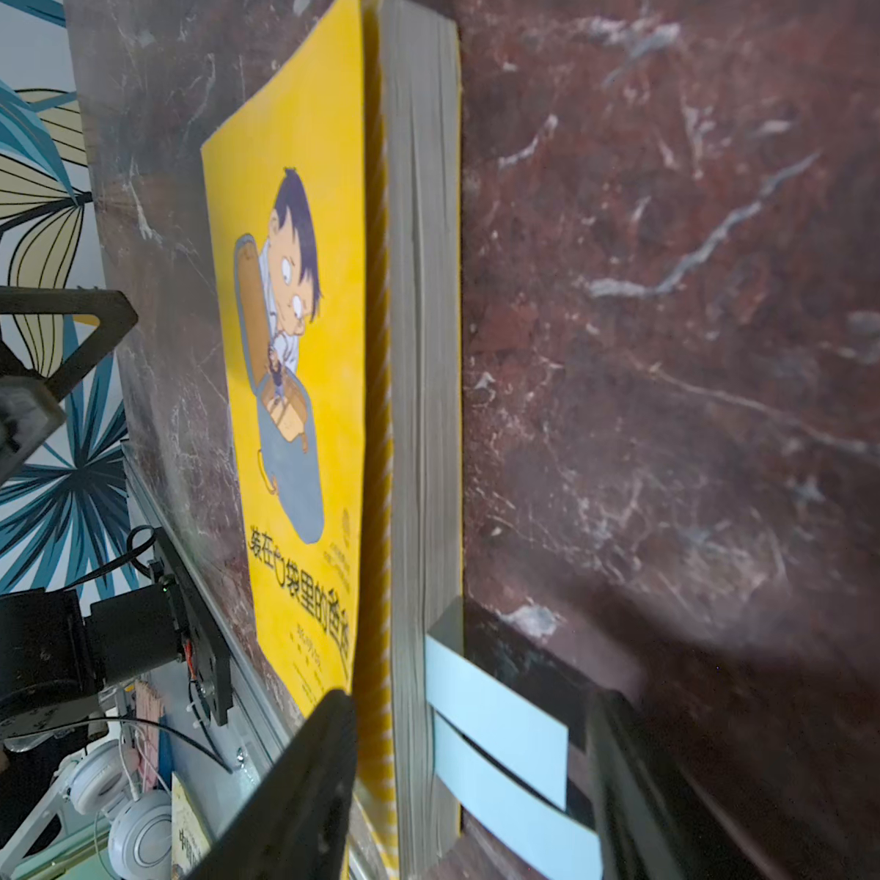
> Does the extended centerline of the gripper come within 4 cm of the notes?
yes
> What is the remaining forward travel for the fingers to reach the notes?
Counting only the direction the gripper points, the notes is ahead of the jaw tips by 1.4 cm.
